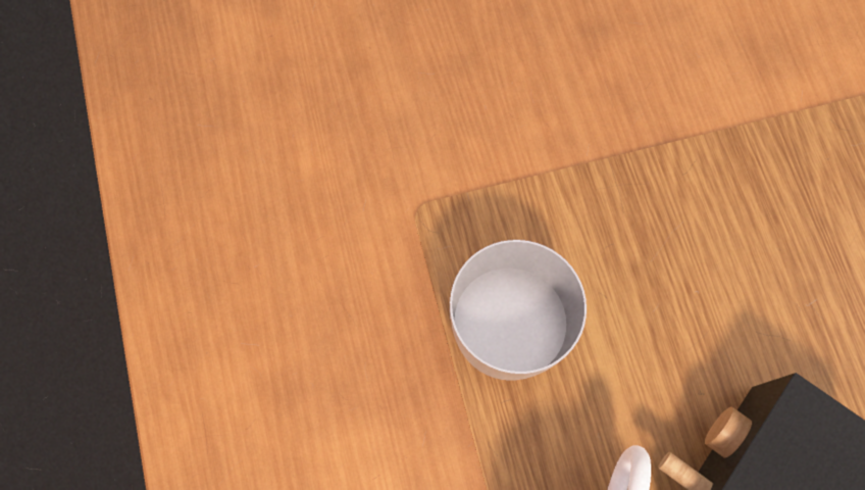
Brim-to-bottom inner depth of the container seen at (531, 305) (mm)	46
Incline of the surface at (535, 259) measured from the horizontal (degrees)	86
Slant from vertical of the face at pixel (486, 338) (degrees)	90
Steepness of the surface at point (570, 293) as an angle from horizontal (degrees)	87
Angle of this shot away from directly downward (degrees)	17
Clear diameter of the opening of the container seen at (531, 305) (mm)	72
